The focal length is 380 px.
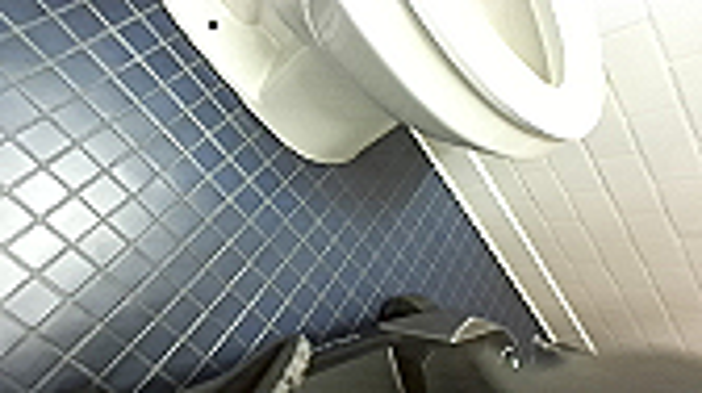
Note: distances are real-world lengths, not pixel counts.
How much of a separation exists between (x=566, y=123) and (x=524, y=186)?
495mm

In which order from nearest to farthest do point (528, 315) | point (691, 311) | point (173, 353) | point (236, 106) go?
point (173, 353) < point (236, 106) < point (691, 311) < point (528, 315)

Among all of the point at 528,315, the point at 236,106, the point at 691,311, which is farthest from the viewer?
the point at 528,315

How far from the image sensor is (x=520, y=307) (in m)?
1.139

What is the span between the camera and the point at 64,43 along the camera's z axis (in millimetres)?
545

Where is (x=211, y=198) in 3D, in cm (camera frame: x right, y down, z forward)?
(-23.0, -1.3, 63.8)

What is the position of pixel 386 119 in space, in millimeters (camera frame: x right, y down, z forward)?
(67, -145, 623)

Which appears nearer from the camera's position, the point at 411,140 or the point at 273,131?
the point at 273,131

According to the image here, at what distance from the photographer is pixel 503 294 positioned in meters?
1.095

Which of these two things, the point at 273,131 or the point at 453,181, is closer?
the point at 273,131

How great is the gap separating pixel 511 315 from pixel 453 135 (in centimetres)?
85.8

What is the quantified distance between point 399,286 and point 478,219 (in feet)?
1.132

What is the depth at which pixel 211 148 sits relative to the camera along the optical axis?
64.9 centimetres

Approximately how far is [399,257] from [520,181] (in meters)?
0.343

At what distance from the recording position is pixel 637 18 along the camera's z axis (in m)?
0.572

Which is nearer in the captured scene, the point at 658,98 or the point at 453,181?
the point at 658,98

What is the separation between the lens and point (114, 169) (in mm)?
561

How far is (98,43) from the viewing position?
57.0cm

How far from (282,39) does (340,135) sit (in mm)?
213

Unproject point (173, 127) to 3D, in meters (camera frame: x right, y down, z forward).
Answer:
(-0.285, -0.131, 0.618)

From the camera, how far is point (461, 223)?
3.345 feet

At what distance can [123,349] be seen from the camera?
0.538m

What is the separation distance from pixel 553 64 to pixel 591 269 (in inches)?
26.34
